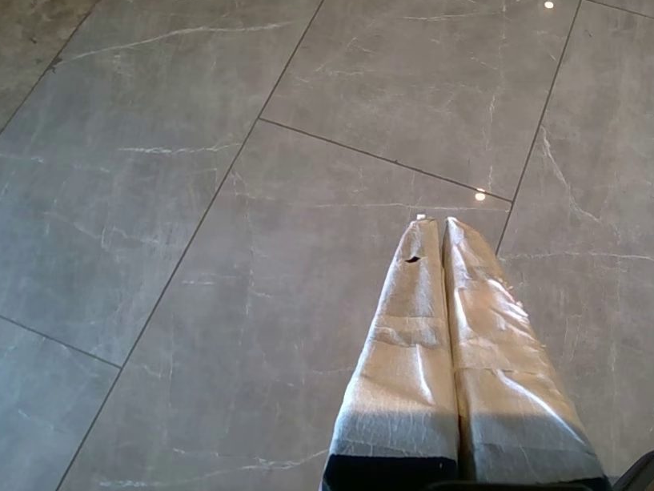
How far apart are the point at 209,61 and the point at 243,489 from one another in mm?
660

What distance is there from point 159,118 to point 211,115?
83 millimetres

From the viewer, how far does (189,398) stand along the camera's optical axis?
69.2cm

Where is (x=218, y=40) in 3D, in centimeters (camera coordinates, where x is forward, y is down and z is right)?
(90.9, -34.3, -17.9)

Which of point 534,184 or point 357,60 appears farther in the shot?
point 357,60

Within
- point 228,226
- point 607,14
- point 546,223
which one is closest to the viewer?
point 546,223

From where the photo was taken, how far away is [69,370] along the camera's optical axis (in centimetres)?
72.8

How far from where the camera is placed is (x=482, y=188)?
74.7 centimetres

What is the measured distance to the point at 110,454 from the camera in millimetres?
679

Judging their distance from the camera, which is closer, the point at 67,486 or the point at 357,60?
the point at 67,486

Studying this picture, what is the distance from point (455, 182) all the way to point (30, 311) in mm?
626

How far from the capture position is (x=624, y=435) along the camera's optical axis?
23.55 inches

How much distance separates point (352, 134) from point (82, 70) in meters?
0.47

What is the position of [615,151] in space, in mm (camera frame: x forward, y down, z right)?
(742, -142, 434)

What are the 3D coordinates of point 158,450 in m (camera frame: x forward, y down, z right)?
(0.672, 0.258, -0.209)

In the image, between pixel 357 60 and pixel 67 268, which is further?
pixel 357 60

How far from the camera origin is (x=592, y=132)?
75.8 centimetres

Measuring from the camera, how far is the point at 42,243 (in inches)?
31.67

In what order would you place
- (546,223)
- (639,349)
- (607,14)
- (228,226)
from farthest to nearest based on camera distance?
(607,14)
(228,226)
(546,223)
(639,349)

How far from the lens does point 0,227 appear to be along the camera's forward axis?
82.3 centimetres

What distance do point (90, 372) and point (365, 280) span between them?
15.11 inches

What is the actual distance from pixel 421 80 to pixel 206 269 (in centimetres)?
44.5

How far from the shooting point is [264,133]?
82.8cm
